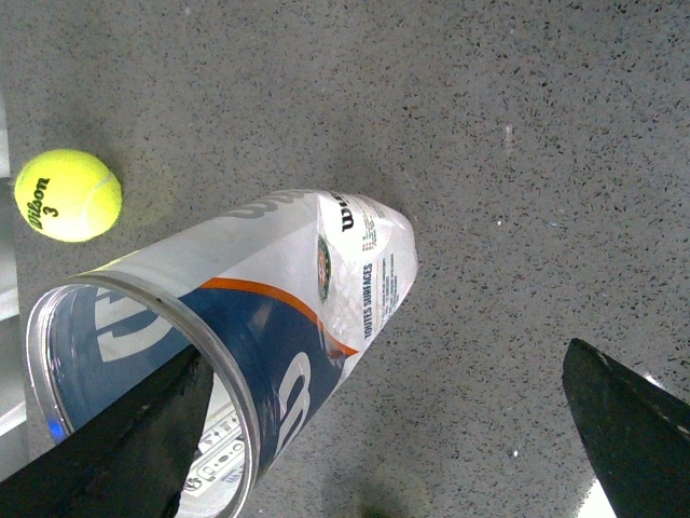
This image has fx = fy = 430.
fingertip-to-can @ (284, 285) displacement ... left 1.0 in, up 0.1 in, forward 1.1 in
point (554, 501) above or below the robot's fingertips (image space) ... below
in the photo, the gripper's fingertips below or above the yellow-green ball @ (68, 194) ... below
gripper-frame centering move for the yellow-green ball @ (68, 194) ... left 8.2 in, down 1.6 in
